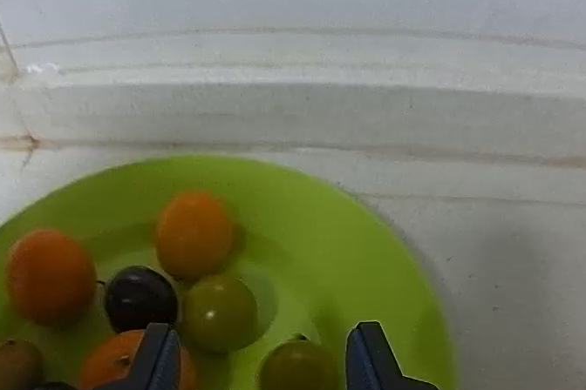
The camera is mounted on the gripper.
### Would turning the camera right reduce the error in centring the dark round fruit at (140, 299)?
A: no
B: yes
A: no

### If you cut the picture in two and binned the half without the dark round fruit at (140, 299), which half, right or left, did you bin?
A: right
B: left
A: right

